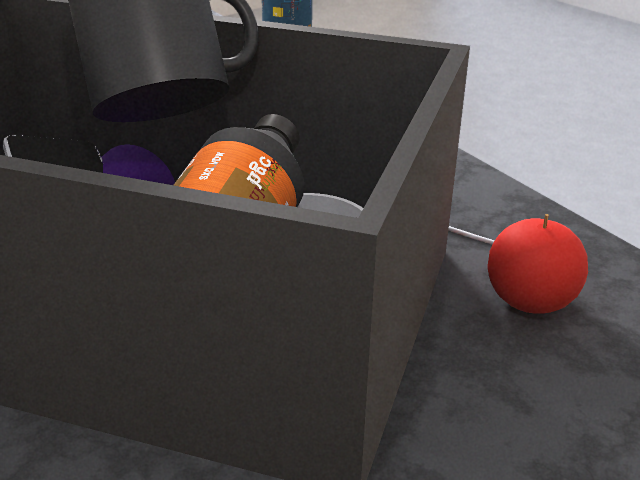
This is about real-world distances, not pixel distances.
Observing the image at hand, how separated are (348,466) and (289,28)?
0.315 meters

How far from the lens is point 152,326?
433mm

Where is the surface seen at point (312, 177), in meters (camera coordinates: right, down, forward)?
(-0.006, -0.049, 0.651)

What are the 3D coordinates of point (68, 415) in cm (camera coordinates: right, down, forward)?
(-14.9, 10.4, 49.3)

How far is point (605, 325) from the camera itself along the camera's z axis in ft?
1.924

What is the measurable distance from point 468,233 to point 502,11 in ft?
11.381

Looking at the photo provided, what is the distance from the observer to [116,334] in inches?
17.51

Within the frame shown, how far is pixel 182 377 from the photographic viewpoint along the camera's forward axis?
44.6 cm

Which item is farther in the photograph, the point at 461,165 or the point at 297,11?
the point at 297,11

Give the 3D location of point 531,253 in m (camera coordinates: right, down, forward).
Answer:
(0.143, 0.009, 0.561)

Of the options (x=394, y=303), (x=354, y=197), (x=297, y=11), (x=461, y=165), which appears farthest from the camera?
(x=297, y=11)

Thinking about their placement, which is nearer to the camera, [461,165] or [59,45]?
[59,45]

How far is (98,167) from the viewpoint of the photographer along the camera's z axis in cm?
61.6

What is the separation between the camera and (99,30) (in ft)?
1.702

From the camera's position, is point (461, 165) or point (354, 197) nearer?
point (354, 197)

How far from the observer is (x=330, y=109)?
616 millimetres

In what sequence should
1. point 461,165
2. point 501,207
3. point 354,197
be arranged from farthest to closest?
point 461,165 > point 501,207 > point 354,197

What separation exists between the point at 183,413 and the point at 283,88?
0.875ft

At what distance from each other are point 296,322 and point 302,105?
0.261m

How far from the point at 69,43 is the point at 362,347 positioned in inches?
15.64

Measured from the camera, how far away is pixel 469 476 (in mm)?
468

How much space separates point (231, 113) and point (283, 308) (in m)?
0.282

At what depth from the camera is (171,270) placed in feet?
1.342
